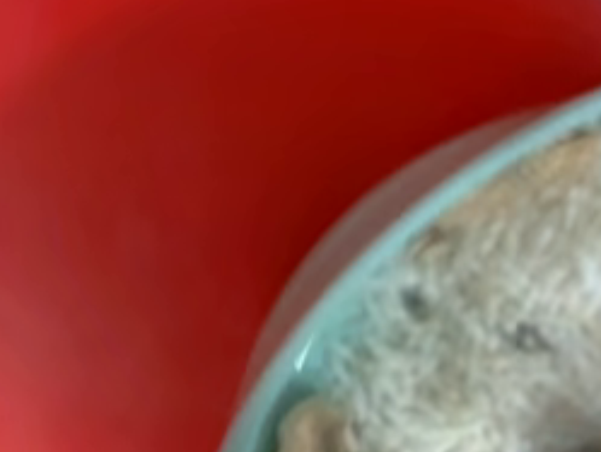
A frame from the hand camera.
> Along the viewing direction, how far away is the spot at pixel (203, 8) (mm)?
Around 109 millimetres.
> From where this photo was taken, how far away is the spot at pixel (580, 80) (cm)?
Around 11.4 centimetres.
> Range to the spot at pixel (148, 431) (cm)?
Around 12.7 centimetres.
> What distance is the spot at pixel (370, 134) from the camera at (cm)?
Around 11.5 centimetres.
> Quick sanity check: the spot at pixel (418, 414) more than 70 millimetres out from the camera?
Yes.
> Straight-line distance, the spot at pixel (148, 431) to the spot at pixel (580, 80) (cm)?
Around 8.4 centimetres.
